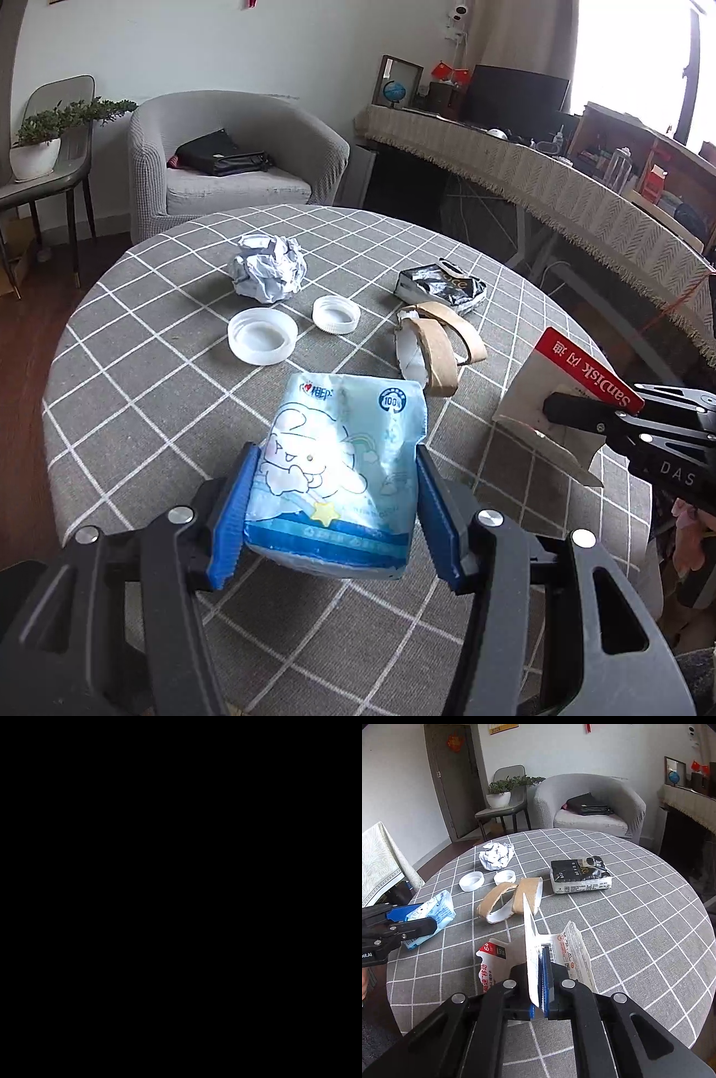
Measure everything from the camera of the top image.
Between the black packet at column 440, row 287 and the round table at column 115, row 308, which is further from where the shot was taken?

black packet

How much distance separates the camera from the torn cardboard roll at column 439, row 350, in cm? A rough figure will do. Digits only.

18

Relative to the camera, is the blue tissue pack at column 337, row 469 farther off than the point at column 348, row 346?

Nope.

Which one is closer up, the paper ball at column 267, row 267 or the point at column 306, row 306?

paper ball at column 267, row 267

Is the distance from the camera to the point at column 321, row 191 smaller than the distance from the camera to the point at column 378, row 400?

Nope.

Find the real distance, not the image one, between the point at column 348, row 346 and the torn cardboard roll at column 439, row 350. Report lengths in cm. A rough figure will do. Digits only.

6

